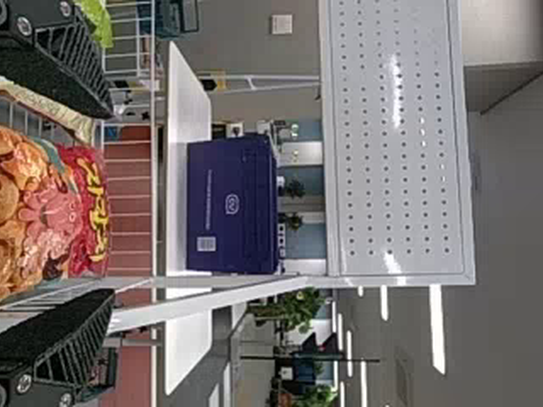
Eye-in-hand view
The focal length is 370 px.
### I want to know how far the surface at 435,319 is from the camera. In meters, please.
about 3.80 meters

### I want to know how far the surface at 117,172 is from the camera. In meters, please.
about 1.53 meters

### I want to know how far the surface at 314,46 is from the camera. In meters, please.
about 2.24 meters

### I want to know how far the surface at 263,253 is from the camera. In meters, please.
about 1.31 meters

### I want to know how far the surface at 294,319 is from the camera. In meters, please.
about 8.10 meters

